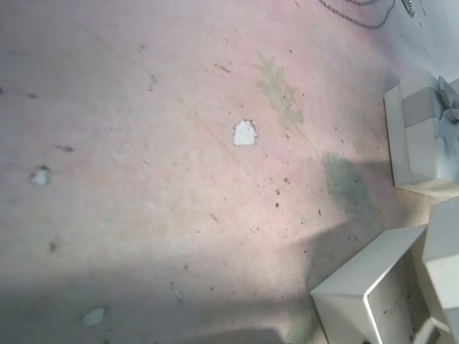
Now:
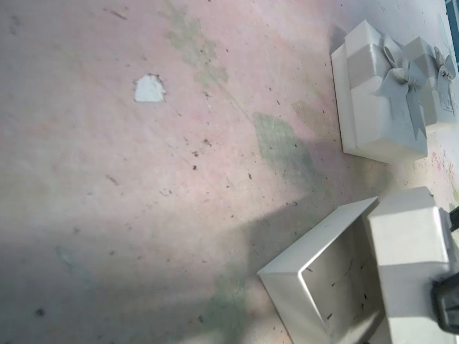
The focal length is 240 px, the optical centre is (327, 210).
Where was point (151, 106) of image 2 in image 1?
[246, 149]
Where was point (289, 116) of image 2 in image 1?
[350, 153]
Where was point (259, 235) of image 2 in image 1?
[326, 271]
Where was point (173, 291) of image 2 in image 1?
[257, 327]
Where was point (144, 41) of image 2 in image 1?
[242, 90]
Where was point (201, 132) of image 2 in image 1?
[282, 171]
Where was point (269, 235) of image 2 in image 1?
[334, 270]
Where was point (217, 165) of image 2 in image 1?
[294, 202]
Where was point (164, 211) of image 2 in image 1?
[252, 247]
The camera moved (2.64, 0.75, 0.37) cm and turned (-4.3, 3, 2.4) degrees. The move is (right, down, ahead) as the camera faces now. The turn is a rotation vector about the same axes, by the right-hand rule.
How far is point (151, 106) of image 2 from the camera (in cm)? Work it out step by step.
Match in image 1: (246, 149)
Lens distortion: small, but non-square pixels can throw off triangulation
Depth ≈ 8.9 cm
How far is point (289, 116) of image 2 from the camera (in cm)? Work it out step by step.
Match in image 1: (350, 153)
Lens distortion: small, but non-square pixels can throw off triangulation
Depth ≈ 13.7 cm
